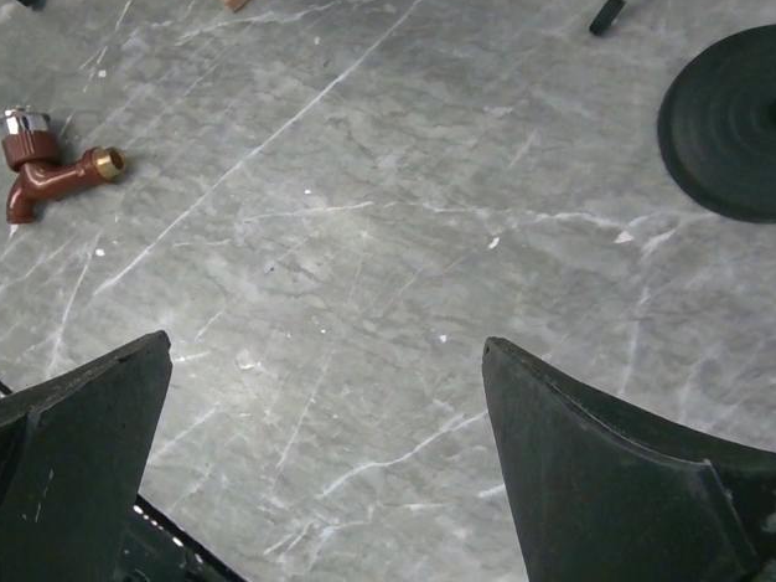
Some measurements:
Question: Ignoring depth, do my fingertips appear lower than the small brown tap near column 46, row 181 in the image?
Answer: yes

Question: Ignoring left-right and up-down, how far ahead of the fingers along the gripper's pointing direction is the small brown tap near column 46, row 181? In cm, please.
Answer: 23.4 cm

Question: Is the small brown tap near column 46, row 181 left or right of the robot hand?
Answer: left

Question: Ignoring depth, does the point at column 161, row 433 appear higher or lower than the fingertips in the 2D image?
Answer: lower

